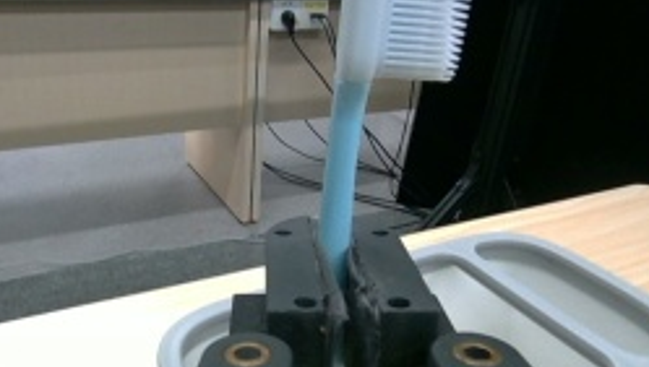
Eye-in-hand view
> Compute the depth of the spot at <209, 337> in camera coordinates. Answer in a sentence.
From the lens, the spot at <209, 337> is about 0.157 metres away.
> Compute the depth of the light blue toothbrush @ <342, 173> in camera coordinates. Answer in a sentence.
From the lens, the light blue toothbrush @ <342, 173> is about 0.095 metres away.
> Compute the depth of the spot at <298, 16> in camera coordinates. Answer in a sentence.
From the lens, the spot at <298, 16> is about 1.570 metres away.
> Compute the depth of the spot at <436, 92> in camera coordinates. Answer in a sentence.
From the lens, the spot at <436, 92> is about 1.438 metres away.
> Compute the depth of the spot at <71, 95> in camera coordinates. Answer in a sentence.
From the lens, the spot at <71, 95> is about 1.384 metres away.
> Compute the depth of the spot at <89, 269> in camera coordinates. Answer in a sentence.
From the lens, the spot at <89, 269> is about 1.503 metres away.
